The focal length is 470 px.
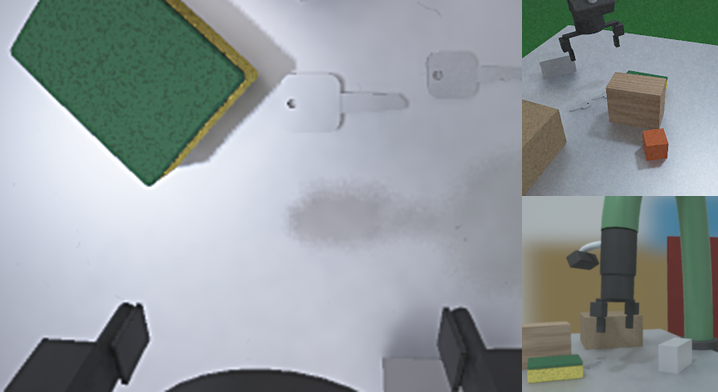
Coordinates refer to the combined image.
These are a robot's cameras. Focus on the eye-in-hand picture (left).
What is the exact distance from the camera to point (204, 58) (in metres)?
0.161

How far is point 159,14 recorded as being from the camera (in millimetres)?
159

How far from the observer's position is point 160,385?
0.821 feet

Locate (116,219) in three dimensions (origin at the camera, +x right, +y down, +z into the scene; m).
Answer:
(-0.071, 0.010, 0.221)

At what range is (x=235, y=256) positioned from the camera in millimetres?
214

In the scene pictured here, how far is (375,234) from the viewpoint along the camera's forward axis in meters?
0.197

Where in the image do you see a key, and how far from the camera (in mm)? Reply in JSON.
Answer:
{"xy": [324, 103], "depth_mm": 182}

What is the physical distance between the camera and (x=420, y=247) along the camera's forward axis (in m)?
0.195

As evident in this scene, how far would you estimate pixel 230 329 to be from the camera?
8.97 inches

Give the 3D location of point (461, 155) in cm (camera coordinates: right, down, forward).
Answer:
(8.1, -1.8, 17.9)

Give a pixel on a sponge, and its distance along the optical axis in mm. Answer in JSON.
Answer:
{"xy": [129, 60], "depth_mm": 167}

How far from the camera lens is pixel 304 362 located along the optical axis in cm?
22.6
